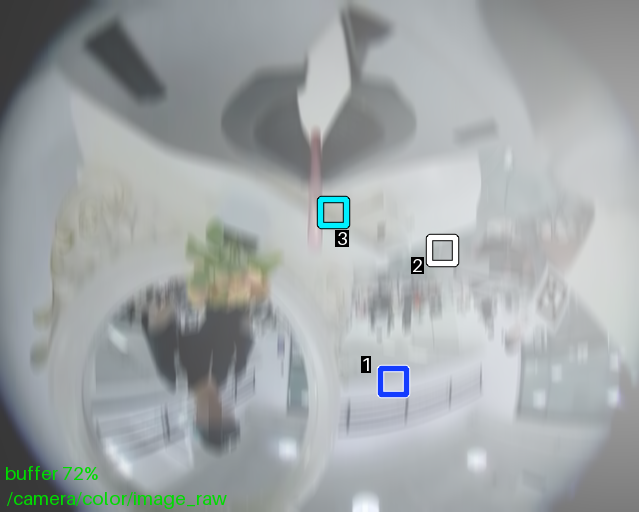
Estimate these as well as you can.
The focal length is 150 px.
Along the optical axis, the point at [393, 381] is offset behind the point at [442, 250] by 75 cm.
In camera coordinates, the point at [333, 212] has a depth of 36 cm.
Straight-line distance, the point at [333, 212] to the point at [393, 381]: 423 cm.
